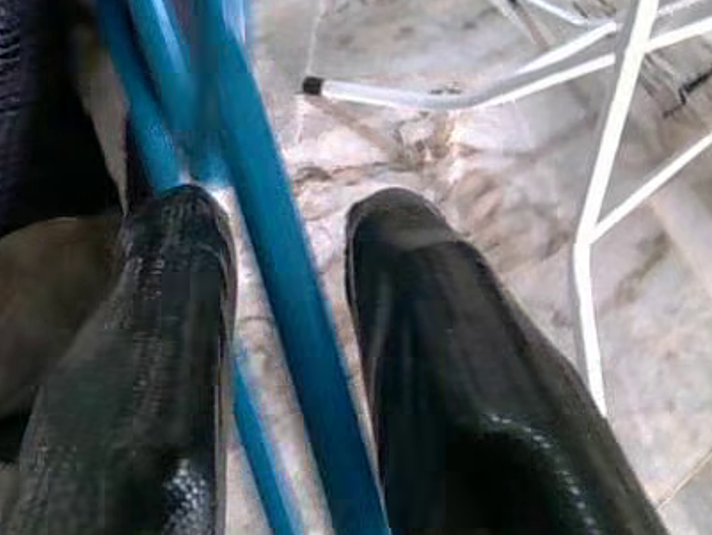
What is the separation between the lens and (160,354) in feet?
0.20

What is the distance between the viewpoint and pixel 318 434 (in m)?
0.08

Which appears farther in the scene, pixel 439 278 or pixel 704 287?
pixel 704 287

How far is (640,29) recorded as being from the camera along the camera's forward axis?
71.1cm

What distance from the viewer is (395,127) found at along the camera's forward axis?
1.09 m

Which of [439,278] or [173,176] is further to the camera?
[173,176]

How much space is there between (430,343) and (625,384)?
1002 mm

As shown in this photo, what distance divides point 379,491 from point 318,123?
99.1 centimetres

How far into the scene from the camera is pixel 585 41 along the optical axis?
1096 mm

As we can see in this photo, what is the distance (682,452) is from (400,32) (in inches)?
28.94

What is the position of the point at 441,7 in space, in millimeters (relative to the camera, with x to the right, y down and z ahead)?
(148, -455, 1252)

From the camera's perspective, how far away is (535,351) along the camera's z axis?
6.7 centimetres

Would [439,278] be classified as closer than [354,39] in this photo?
Yes

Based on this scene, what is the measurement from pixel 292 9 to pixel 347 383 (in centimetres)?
113.7

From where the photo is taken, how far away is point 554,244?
1075 mm

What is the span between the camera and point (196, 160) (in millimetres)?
105

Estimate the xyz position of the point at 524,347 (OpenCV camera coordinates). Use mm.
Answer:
(15, 7, 67)

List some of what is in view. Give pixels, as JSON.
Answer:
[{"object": "blue hanger", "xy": [242, 153]}]
